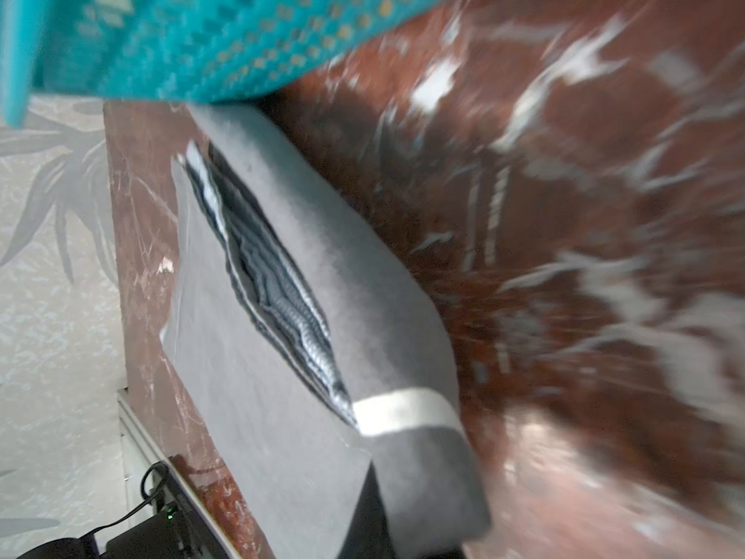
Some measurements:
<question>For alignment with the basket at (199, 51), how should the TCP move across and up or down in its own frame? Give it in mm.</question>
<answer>You'd move 80 millimetres left and 108 millimetres up.</answer>
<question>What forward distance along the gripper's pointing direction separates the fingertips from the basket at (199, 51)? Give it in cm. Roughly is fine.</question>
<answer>Approximately 8 centimetres.</answer>
